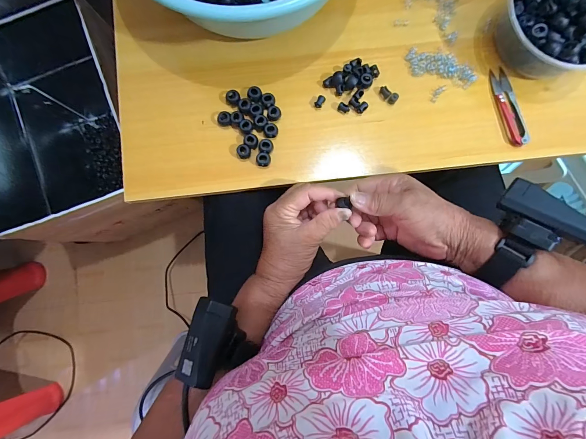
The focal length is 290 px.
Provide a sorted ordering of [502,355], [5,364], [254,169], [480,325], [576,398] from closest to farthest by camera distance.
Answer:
[576,398]
[502,355]
[480,325]
[254,169]
[5,364]

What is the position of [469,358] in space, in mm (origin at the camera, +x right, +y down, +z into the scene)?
(96, 76, 159)

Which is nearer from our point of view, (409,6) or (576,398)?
(576,398)

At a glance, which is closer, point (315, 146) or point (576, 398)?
point (576, 398)

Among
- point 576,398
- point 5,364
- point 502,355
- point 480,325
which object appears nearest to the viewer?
point 576,398

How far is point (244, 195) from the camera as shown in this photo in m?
0.38

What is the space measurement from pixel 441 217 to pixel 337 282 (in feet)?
0.38

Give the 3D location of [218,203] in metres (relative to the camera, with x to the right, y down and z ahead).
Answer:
(-0.099, -0.021, 0.382)

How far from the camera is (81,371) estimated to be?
0.82 m

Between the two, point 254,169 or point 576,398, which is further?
point 254,169

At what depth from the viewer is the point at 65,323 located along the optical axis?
0.80m

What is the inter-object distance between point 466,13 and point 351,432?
0.47 m

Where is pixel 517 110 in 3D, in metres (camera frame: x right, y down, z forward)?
(0.273, -0.133, 0.354)

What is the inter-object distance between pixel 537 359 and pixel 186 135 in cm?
37.8

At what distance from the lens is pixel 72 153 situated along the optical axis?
2.710 ft

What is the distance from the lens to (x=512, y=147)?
356mm

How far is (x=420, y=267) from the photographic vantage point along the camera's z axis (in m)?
0.27

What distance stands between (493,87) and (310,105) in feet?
0.75

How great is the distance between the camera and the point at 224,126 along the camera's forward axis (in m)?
0.36

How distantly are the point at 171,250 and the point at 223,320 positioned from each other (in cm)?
64.8

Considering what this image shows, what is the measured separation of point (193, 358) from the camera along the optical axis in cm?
24.3

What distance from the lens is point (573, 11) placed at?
307 millimetres

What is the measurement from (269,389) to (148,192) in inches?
11.16
